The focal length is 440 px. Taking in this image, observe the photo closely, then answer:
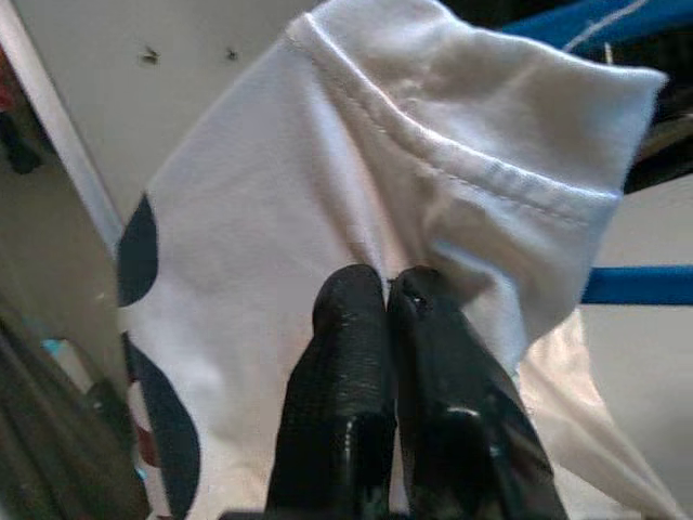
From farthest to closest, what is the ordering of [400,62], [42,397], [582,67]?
[42,397], [400,62], [582,67]

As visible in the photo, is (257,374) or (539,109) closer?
(539,109)

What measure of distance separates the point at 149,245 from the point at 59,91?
130.9 centimetres

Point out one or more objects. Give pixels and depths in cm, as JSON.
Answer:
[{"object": "white cloth", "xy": [326, 163], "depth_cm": 10.7}]

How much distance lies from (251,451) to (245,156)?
0.083 metres

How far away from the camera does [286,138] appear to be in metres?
0.113

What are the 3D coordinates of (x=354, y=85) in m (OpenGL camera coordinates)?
(0.001, 0.039, -0.099)

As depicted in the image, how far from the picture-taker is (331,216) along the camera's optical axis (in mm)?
108

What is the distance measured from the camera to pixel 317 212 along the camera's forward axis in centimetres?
11.0

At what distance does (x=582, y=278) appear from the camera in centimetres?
8.9

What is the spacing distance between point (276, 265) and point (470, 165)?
0.193 feet

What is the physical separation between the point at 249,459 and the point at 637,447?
0.842 ft

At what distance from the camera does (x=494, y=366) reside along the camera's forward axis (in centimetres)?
6.5

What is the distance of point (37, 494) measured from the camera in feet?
3.348

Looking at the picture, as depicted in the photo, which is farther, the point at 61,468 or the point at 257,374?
the point at 61,468

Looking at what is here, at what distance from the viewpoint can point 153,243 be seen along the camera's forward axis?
0.464 feet

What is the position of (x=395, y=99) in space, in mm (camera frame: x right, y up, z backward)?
(11, 36, -98)

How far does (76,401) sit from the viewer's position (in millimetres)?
1072
